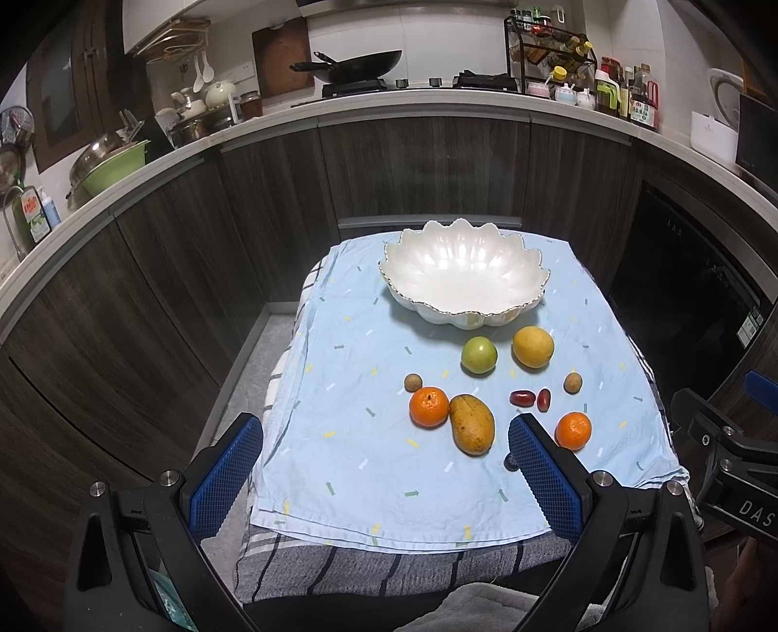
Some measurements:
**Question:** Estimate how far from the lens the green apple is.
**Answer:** Roughly 368 millimeters from the viewpoint.

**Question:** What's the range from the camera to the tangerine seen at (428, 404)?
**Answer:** Maybe 328 millimeters.

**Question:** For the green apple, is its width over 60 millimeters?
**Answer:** No

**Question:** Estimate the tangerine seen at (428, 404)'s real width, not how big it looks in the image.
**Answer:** Looks like 46 millimeters.

